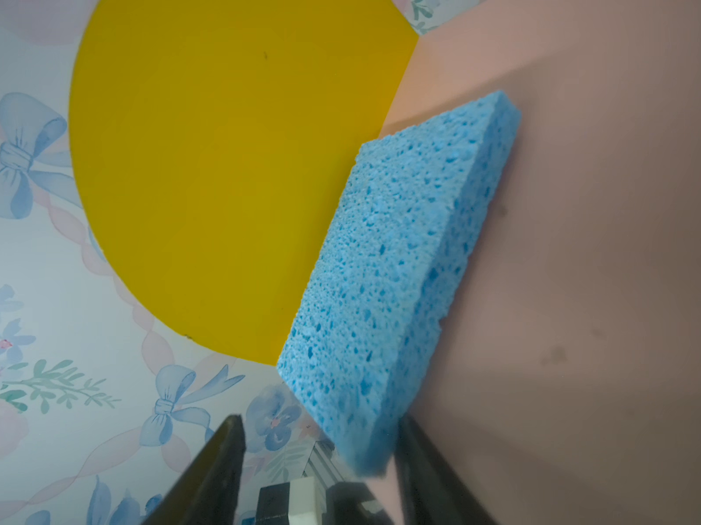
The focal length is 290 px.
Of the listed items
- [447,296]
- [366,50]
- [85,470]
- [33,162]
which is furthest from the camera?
[85,470]

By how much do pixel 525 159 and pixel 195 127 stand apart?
0.127 meters

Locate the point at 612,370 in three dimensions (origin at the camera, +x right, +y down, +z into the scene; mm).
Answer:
(57, 22, 72)

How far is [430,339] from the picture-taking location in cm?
10.3

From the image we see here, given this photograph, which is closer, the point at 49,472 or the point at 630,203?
the point at 630,203

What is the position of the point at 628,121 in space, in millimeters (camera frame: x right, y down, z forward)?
(71, -34, 85)

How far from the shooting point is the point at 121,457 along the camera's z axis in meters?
0.450

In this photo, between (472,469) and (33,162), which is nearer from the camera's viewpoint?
(472,469)

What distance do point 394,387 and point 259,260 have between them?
0.289 feet

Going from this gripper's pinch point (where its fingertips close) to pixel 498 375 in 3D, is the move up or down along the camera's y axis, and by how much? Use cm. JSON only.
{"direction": "up", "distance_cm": 2.0}

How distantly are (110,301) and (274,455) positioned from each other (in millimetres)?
458

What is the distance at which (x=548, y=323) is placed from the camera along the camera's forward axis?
85mm

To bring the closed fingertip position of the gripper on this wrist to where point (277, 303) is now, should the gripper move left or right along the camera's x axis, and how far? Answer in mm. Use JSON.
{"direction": "left", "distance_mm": 29}

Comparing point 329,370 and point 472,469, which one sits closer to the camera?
point 472,469

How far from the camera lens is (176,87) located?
114mm

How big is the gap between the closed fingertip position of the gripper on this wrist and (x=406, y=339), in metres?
0.040

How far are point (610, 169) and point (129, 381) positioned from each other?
0.583 meters

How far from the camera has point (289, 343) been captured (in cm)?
14.7

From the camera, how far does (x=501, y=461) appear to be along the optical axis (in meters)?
0.083

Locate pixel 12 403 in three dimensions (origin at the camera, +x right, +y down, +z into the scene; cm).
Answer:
(-46.4, 18.2, 35.3)

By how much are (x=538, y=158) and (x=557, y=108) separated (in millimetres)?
16

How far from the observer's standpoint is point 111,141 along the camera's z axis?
0.344 feet

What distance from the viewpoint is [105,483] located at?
0.445 m

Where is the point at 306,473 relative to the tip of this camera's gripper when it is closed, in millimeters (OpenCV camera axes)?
(-95, 415, 591)

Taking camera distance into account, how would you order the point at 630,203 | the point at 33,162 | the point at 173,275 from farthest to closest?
the point at 33,162 > the point at 173,275 > the point at 630,203

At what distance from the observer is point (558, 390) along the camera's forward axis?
78 mm

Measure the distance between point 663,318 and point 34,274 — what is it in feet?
1.819
